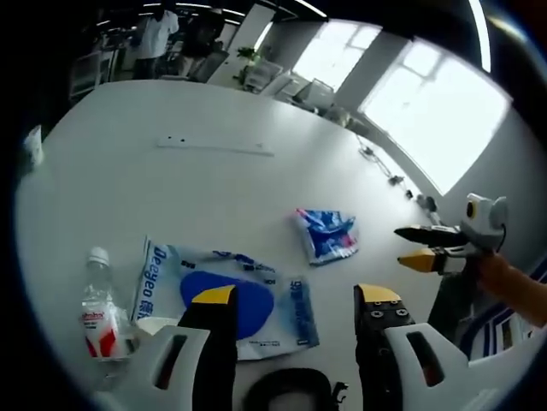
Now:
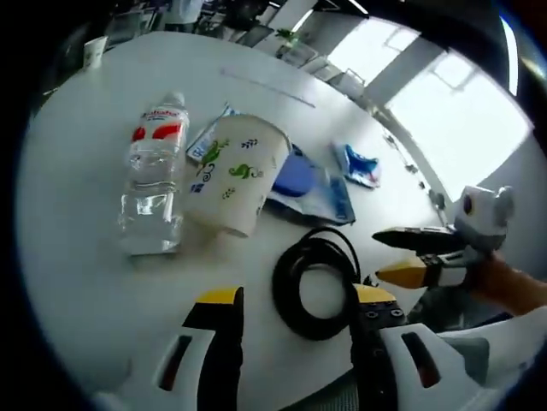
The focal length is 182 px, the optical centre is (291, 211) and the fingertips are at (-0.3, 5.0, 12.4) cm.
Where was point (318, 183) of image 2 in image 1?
[276, 302]
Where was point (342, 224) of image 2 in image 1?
[306, 348]
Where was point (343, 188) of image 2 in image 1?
[306, 301]
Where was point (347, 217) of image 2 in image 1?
[310, 342]
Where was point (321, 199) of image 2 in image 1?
[281, 324]
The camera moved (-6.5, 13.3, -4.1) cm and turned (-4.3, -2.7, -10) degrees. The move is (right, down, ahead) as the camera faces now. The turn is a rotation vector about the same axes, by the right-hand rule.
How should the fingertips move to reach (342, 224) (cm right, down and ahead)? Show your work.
Match in image 1: (306, 348)
Lens distortion: too large to triangulate
Depth ≈ 22.2 cm
Right of the camera ≈ 6.4 cm
Down from the camera ≈ 1.7 cm
From the fingertips = (right, down, depth) - fingertips = (6.4, 1.7, 22.2) - (-0.3, 5.0, 12.4) = (6.7, -3.3, 9.8) cm
Between the fingers? no
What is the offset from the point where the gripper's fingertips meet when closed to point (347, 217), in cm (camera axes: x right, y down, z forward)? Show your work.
Match in image 1: (310, 342)
Lens distortion: too large to triangulate
Depth ≈ 22.0 cm
Right of the camera ≈ 7.1 cm
Down from the camera ≈ 0.8 cm
From the fingertips = (right, down, depth) - fingertips = (7.1, 0.8, 22.0) - (-0.3, 5.0, 12.4) = (7.4, -4.2, 9.6) cm
Between the fingers? no
